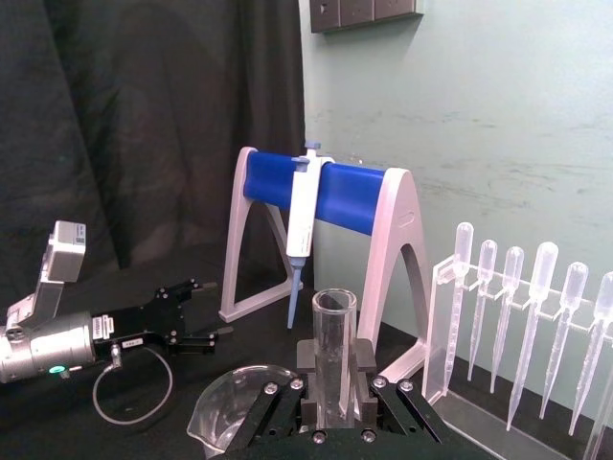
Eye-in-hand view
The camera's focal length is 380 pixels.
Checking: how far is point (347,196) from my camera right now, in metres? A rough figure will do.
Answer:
~0.43 metres.
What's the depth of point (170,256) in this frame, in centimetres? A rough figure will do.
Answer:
~88 centimetres.
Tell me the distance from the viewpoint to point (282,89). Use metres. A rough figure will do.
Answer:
~0.88 metres.
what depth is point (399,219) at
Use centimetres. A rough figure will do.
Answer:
~39 centimetres.
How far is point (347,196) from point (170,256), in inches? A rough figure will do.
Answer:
~23 inches.
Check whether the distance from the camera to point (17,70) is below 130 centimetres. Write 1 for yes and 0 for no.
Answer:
1
